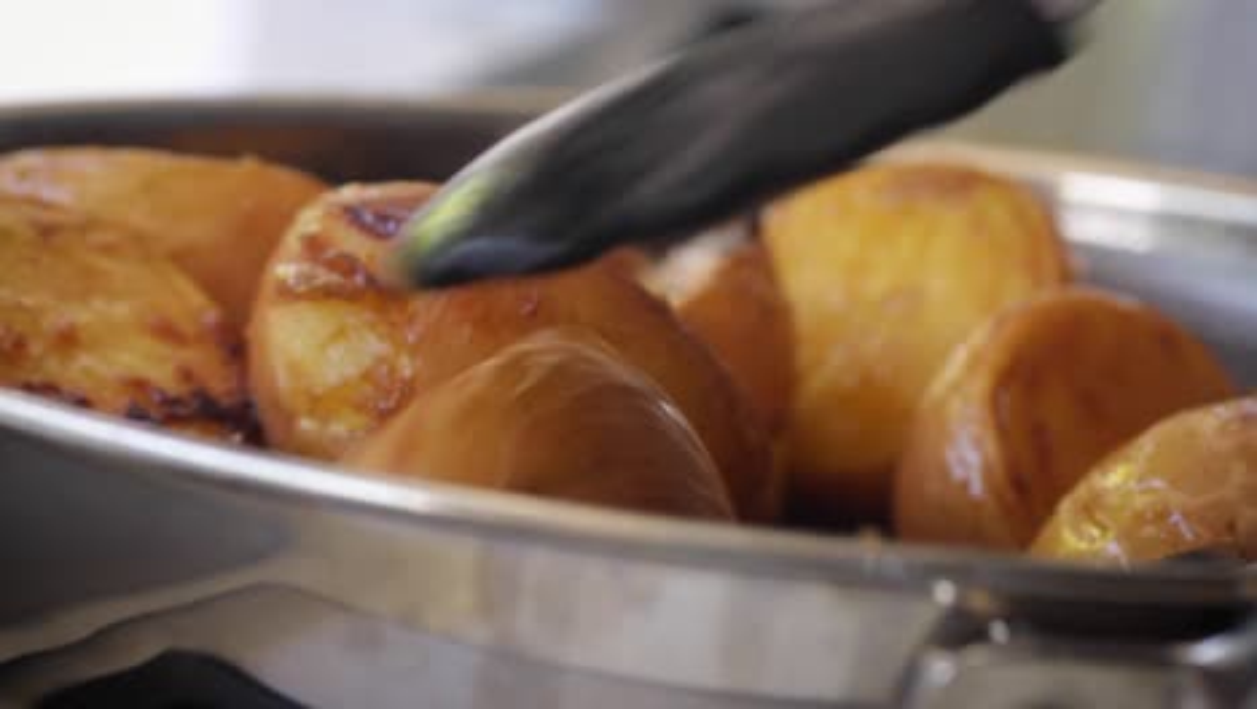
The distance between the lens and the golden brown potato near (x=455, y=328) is 365 millimeters.
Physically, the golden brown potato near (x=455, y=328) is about 68 millimeters in length.
